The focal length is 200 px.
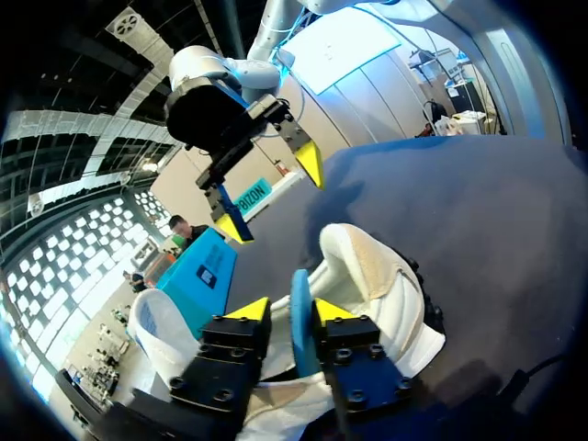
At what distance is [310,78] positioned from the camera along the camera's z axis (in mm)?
1496

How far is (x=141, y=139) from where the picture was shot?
5031mm

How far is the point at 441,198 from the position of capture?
20.8 cm

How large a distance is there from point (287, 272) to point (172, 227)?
1.79 m

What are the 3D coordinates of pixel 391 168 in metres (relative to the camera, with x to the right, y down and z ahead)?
(0.222, -0.126, 0.382)

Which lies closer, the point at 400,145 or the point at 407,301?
the point at 407,301

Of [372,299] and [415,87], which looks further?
[415,87]

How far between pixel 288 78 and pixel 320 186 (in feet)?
7.13

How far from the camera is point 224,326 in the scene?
7.7 cm

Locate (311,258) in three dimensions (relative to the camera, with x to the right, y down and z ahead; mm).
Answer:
(34, 58, 333)

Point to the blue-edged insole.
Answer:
(301, 290)

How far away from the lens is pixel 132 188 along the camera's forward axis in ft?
18.25

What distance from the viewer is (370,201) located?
34.4cm

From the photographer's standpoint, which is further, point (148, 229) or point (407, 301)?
point (148, 229)

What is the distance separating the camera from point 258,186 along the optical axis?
170.9 cm

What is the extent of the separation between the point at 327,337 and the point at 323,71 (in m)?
2.02

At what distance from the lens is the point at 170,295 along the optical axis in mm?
308

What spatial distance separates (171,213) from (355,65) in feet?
9.18
